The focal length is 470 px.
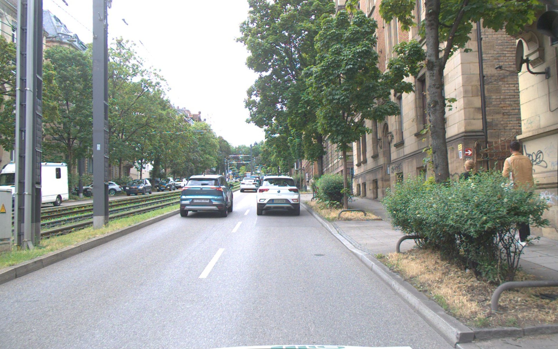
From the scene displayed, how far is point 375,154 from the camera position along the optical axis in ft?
82.2

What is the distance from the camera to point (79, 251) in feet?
30.4

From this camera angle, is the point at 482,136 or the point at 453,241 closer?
the point at 453,241

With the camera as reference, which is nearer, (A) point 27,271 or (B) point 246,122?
(A) point 27,271

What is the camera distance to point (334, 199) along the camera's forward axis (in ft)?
56.8

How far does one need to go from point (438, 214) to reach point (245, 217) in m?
12.9

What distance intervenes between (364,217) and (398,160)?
18.9 ft

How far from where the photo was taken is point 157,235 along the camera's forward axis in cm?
1275

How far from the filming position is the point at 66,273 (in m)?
7.55

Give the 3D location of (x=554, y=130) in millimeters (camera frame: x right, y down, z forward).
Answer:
(5210, -757, 9018)

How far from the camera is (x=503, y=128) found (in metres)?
13.1

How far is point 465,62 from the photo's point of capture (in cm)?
1302

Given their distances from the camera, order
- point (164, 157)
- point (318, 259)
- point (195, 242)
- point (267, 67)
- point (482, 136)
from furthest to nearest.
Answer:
point (164, 157) → point (267, 67) → point (482, 136) → point (195, 242) → point (318, 259)

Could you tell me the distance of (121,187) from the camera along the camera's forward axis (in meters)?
54.0

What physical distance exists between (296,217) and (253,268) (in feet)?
34.9

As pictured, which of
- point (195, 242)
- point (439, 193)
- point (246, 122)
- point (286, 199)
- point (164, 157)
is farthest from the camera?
point (164, 157)

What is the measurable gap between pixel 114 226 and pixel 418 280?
10.8m

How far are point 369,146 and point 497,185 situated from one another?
69.2 feet

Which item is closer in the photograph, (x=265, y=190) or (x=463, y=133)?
(x=463, y=133)

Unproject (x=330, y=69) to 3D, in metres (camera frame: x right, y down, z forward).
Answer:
(1.52, -3.13, 15.12)

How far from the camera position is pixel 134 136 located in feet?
181

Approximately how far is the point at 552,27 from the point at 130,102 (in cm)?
4659

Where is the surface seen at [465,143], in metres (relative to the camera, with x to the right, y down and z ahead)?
(5.02, -0.75, 12.96)
